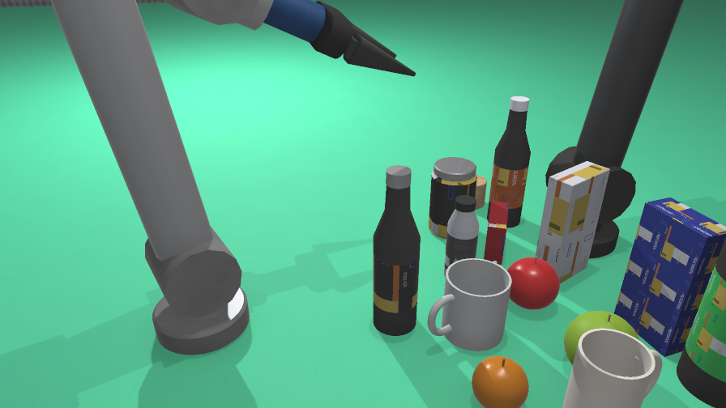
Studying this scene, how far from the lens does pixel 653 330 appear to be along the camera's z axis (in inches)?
26.59

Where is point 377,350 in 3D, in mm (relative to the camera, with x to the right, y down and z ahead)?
(18, 191, 680)

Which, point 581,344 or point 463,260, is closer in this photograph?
point 581,344

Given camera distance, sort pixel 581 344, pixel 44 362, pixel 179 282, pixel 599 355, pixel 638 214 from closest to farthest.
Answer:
pixel 581 344 < pixel 599 355 < pixel 179 282 < pixel 44 362 < pixel 638 214

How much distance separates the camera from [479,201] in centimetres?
100.3

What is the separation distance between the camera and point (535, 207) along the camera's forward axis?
1015 millimetres

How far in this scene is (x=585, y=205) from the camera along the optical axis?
0.751 m

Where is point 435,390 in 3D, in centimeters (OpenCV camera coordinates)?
(8.6, 22.2, 62.2)

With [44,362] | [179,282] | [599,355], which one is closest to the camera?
[599,355]

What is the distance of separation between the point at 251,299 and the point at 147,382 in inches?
7.25

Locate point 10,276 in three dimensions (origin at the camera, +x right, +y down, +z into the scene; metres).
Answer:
(-0.559, 0.115, 0.830)

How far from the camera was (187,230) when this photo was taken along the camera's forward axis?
0.616m

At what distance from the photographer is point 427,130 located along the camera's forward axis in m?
1.391

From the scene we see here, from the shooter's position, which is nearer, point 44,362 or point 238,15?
point 238,15

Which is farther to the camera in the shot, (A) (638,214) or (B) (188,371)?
(A) (638,214)

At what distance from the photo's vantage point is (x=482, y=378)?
576mm

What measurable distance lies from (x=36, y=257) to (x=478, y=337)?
729 mm

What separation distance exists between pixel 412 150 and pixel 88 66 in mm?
855

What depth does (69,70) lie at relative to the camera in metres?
1.985

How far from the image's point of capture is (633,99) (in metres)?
0.763

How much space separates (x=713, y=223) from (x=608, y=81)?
267mm

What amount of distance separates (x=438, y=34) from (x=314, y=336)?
85.12 inches

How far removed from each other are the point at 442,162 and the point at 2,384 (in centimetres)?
69.2
